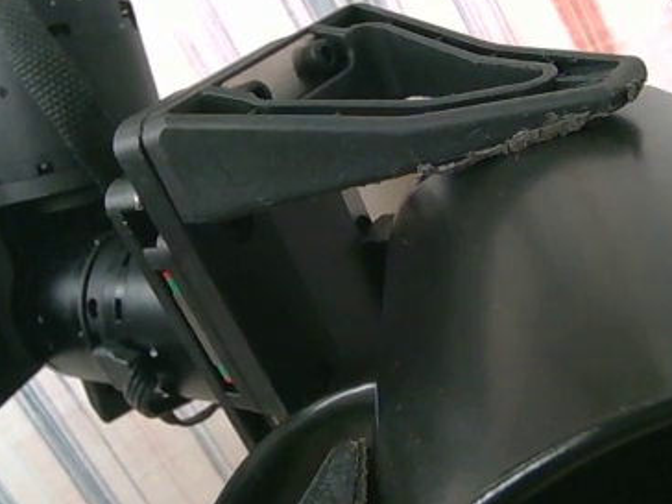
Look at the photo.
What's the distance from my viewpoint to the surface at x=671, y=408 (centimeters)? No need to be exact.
6
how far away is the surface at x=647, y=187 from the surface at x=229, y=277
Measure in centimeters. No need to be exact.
8
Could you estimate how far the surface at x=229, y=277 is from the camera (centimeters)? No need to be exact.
15
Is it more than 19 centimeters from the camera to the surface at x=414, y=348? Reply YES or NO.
NO
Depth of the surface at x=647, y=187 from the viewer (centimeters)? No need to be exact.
10
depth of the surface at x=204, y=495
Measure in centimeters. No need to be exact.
77
